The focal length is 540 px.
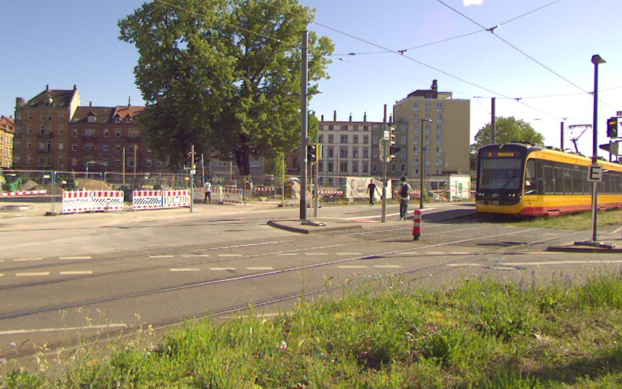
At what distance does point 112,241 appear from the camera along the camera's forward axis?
12.1 metres

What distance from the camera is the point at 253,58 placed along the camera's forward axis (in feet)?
184

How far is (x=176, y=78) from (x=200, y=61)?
14.5 ft

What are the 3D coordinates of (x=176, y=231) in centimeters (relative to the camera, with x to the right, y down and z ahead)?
(-382, 101, 1500)

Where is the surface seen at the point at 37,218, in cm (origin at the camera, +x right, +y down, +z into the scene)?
(-1075, 94, 1999)

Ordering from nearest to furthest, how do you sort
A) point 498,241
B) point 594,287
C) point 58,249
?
1. point 594,287
2. point 58,249
3. point 498,241

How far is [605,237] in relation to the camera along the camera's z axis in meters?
16.2

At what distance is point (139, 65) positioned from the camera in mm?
52899

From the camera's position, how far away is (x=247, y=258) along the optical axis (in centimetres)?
1031

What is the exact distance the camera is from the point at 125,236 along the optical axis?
43.3 feet

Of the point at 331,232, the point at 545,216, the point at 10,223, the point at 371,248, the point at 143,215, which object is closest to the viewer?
the point at 371,248

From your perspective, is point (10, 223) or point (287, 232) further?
point (10, 223)

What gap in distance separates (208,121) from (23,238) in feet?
132

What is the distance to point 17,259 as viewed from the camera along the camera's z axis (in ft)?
29.4

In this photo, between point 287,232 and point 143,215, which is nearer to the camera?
point 287,232

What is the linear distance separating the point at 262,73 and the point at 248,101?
328cm

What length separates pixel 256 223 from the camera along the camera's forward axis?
18306mm

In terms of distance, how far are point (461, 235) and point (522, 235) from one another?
1.86m

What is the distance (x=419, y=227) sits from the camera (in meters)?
18.1

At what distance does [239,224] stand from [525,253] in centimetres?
881

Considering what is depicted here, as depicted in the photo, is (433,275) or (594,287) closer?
(594,287)

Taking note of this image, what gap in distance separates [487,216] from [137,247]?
18024 mm

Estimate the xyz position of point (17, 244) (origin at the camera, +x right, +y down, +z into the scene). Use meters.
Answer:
(-6.29, 1.06, 10.88)
